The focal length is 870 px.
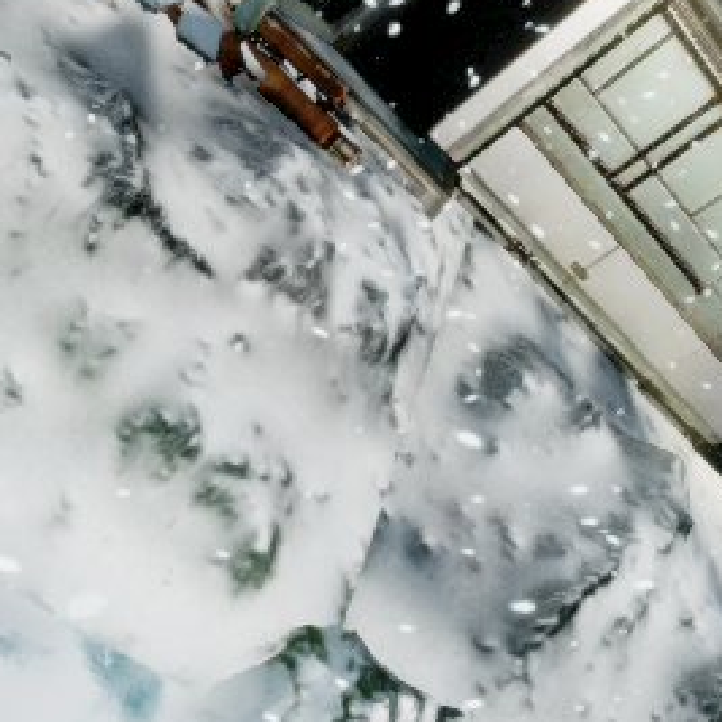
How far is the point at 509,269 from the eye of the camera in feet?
31.0

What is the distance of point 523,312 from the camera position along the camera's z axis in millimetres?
9141

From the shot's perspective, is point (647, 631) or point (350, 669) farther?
point (647, 631)

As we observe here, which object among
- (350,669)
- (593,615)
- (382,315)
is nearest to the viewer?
(350,669)

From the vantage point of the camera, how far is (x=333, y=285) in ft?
21.1

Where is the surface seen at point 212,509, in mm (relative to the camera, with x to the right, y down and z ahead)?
(-839, 896, 5492)

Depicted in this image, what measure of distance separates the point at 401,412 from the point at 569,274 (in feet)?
11.1

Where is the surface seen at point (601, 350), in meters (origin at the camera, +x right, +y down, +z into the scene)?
(2.97, -0.13, 10.19)

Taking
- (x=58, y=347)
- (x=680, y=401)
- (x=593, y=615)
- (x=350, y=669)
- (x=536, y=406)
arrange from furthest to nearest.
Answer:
(x=680, y=401) > (x=536, y=406) > (x=593, y=615) > (x=350, y=669) > (x=58, y=347)

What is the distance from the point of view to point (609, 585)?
7324 millimetres

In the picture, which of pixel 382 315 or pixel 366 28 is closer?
pixel 382 315

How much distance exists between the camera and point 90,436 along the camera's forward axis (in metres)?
5.26

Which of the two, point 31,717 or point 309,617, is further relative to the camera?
point 309,617

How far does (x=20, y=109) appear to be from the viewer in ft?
17.4

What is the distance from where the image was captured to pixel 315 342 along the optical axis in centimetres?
639

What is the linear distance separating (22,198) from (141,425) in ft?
4.67

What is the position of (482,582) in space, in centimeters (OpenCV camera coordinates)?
(100, 175, 679)

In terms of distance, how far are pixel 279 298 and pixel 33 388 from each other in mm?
1707

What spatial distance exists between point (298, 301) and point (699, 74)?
4783 mm

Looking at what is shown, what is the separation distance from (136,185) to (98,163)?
0.80 ft

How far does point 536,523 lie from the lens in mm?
7312

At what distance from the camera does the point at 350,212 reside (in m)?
7.00

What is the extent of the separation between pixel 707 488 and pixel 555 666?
483 cm
